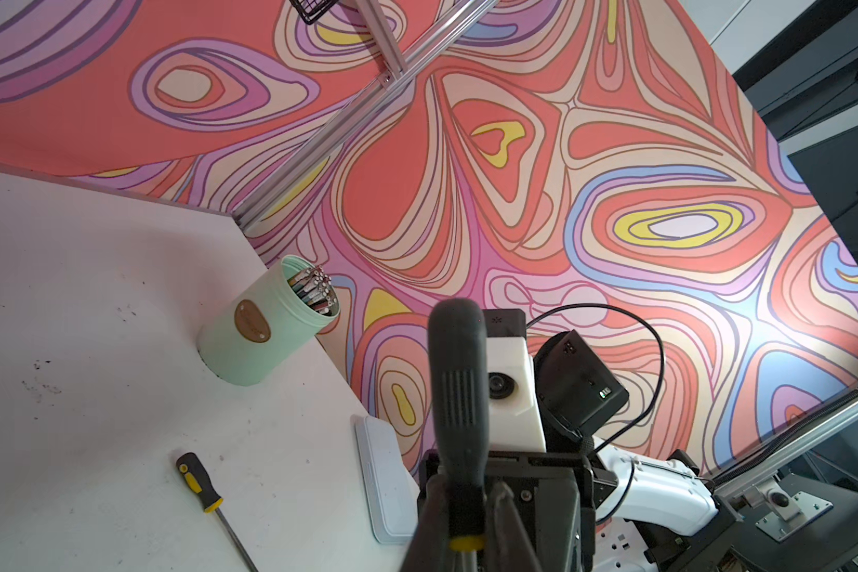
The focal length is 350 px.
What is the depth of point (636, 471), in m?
0.371
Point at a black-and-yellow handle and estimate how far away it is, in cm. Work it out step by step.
Position in the image: (188, 464)
Endpoints: (182, 455), (216, 508)
Apparent size = √((216 - 182)² + (508 - 455)²) = 63 px
Actual size ≈ 6.2 cm
Distance from the camera = focal length × actual size / apparent size = 350 × 6.2 / 63 = 34.4 cm
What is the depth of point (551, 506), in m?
0.185
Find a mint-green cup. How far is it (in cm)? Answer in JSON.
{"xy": [267, 321], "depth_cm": 44.8}
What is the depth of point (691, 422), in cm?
71.7
